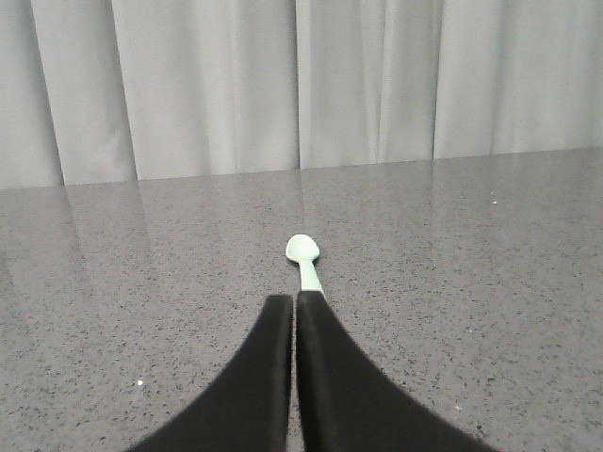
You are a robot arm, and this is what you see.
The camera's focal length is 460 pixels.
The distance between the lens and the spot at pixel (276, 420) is 67 mm.
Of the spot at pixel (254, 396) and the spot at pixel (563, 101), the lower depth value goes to the spot at pixel (254, 396).
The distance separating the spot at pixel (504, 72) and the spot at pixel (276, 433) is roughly 851 mm.
